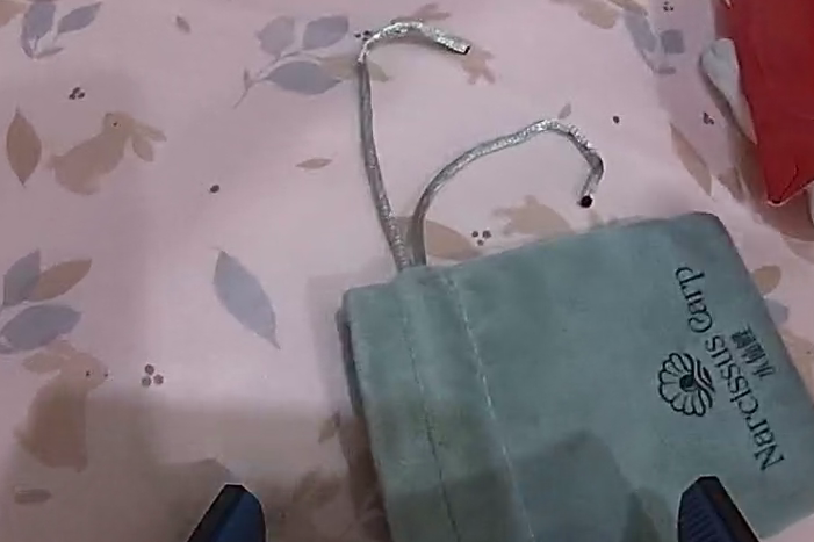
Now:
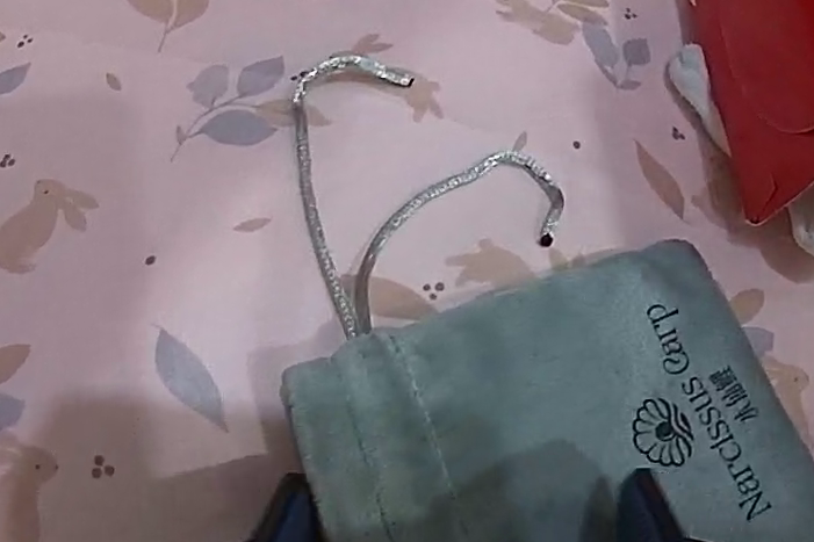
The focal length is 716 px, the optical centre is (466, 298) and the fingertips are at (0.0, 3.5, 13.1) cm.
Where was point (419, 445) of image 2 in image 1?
[467, 372]
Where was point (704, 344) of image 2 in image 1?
[727, 307]
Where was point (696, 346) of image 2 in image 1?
[719, 308]
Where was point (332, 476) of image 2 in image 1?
[385, 394]
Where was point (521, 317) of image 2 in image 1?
[561, 267]
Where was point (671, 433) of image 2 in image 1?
[694, 385]
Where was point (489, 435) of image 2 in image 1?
[528, 372]
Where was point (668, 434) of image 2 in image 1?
[691, 386]
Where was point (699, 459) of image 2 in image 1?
[719, 410]
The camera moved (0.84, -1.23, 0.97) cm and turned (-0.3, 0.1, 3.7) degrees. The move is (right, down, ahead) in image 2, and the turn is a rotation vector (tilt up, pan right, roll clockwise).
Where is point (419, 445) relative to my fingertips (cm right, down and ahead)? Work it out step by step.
In image 1: (467, 372)
Lens distortion: small
Corrected for the turn = (467, 372) rotated by (0.3, -0.1, -3.7) degrees = (470, 368)
Shift in y = 368 - 445 = -77 px
Pixels from centre = 368 - 298 = 70 px
Depth = (focal length * move down - pixels from centre * move ahead) / shift = (716 * (-1.23) - 70 * 0.97) / (-77) = (-880.68 - 67.9) / (-77) = -948.58 / (-77) = 12.3 cm
Right of the camera = (x - centre x) * depth / focal length = (419 - 466) * 12.3 / 716 = -0.8 cm
Down from the camera = (y - centre y) * depth / focal length = (445 - 298) * 12.3 / 716 = 2.5 cm
From the fingertips = (right, down, depth) - fingertips = (-0.8, 2.5, 12.3) - (0.0, 3.5, 13.1) = (-0.8, -1.0, -0.8) cm
Would the fingertips close on that exact spot? maybe
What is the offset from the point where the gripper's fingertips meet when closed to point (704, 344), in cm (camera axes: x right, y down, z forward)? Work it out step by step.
In image 1: (727, 307)
Lens distortion: small
Corrected for the turn = (727, 307) rotated by (0.3, -0.1, -3.7) degrees = (726, 286)
Shift in y = 286 - 344 = -58 px
Pixels from centre = 286 - 298 = -12 px
Depth = (focal length * move down - pixels from centre * move ahead) / shift = (716 * (-1.23) - (-12) * 0.97) / (-58) = (-880.68 - (-11.64)) / (-58) = -869.04 / (-58) = 15.0 cm
Right of the camera ~ 5.2 cm
Down from the camera ~ 1.0 cm
From the fingertips = (right, down, depth) - fingertips = (5.2, 1.0, 15.0) - (0.0, 3.5, 13.1) = (5.2, -2.5, 1.9) cm
Would the fingertips close on that exact spot? no
